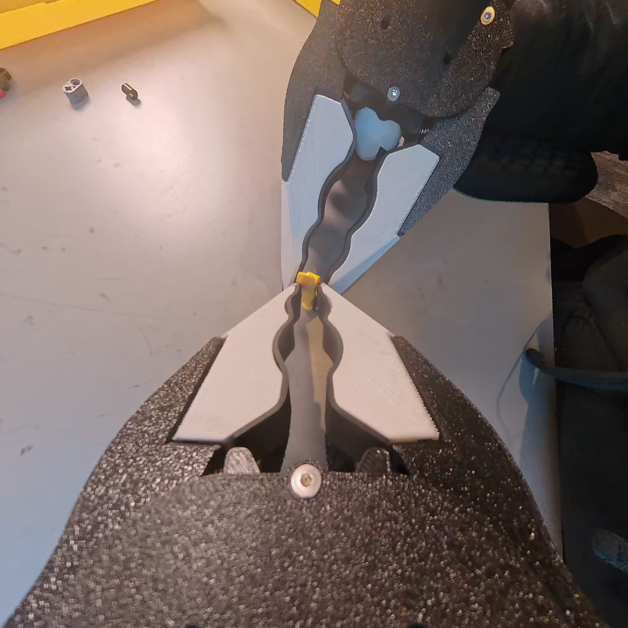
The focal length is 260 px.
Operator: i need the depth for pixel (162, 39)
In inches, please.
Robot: About 9.0in.
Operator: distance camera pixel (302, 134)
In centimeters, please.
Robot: 13.0cm or so.
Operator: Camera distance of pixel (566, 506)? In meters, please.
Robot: Maybe 0.166m.
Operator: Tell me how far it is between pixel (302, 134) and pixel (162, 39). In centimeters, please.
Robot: 22.0cm
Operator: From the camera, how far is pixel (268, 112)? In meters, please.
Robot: 0.228m.
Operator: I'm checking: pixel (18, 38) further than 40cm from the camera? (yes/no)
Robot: No.
